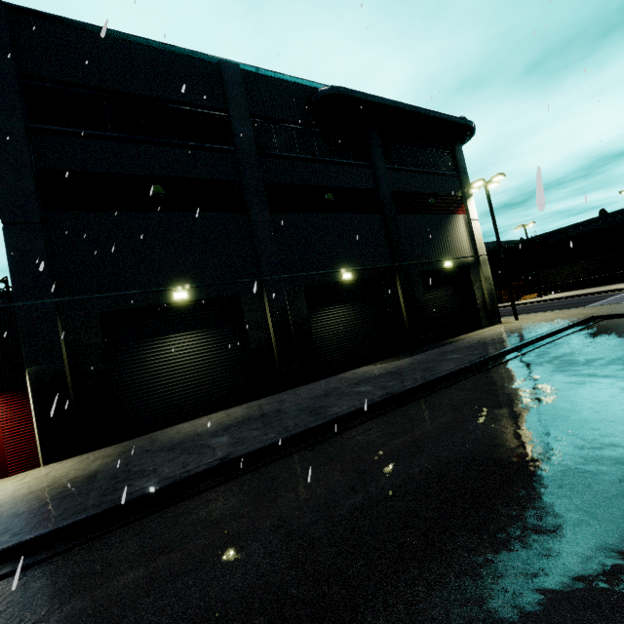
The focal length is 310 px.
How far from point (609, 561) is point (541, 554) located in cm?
55

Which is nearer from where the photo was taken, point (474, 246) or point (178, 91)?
point (178, 91)

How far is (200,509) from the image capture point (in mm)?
5492

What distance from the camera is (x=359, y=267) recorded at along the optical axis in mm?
16078

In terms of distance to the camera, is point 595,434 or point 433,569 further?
point 595,434

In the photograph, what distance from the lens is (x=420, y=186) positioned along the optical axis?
19.8 m

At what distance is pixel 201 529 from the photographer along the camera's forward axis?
487 cm

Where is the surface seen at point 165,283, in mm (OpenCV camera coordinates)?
(-5511, -1080, 11719)

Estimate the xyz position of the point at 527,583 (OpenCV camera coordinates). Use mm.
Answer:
(2033, 2557, 2938)

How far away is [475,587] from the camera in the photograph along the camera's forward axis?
9.86ft

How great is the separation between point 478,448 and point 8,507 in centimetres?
969

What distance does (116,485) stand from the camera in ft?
21.9

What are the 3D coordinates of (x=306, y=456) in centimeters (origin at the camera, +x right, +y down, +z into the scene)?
(-12, 315, 680)

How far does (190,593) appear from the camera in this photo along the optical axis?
365 cm

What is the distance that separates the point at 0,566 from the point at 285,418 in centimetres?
593

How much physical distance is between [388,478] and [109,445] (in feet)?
31.2

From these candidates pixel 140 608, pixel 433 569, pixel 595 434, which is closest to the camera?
pixel 433 569

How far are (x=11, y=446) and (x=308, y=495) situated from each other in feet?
31.5

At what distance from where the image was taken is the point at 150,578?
4020 mm

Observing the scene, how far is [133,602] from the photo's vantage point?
145 inches

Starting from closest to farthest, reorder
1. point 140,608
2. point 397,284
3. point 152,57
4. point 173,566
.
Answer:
point 140,608 < point 173,566 < point 152,57 < point 397,284

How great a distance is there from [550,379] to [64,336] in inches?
576

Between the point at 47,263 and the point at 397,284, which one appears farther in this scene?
the point at 397,284
